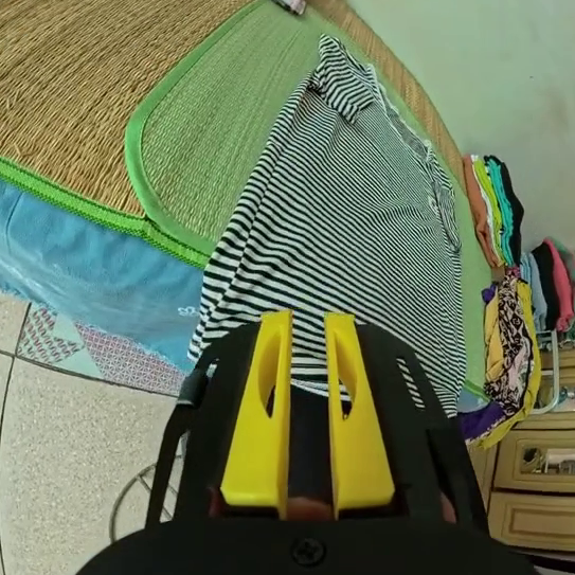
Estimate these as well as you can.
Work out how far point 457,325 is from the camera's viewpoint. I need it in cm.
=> Around 65.6 centimetres.
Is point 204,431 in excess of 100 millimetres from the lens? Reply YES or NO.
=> NO
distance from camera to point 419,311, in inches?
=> It's about 20.7 inches away.
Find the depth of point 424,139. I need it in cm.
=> Estimated at 82.1 centimetres.
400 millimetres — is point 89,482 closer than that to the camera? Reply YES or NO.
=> NO
